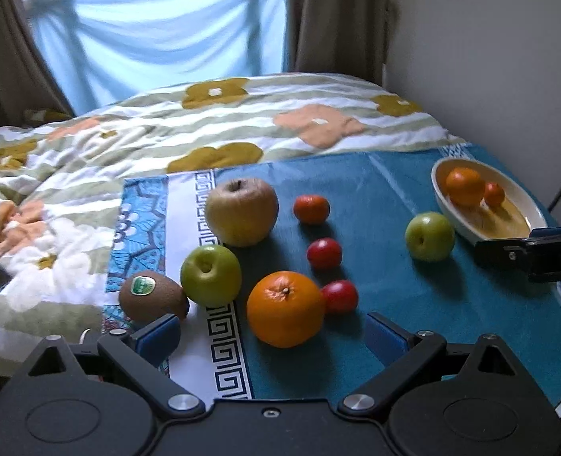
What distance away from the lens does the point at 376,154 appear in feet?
1.442

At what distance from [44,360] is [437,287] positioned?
312 millimetres

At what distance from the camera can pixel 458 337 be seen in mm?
228

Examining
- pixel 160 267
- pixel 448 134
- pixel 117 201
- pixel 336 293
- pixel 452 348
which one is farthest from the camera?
pixel 448 134

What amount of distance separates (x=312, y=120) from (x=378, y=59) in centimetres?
82.9

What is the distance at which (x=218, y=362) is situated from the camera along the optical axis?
0.216 meters

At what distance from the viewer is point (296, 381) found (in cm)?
20.7

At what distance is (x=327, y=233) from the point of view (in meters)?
0.320

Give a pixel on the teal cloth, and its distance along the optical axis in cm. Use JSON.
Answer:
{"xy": [376, 195], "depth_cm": 36.8}

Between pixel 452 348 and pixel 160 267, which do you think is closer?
pixel 452 348

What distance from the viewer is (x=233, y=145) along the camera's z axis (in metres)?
0.787

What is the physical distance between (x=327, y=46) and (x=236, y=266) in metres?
1.472

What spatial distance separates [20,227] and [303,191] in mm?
771

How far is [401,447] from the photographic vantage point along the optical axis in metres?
0.042

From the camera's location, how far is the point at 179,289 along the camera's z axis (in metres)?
0.233

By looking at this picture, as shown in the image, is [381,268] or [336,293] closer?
[336,293]

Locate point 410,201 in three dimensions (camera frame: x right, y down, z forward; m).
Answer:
(0.169, -0.036, 0.362)

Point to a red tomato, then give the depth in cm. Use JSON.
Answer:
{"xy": [339, 296], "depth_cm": 23.9}

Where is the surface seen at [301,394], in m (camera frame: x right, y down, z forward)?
(0.016, 0.125, 0.200)
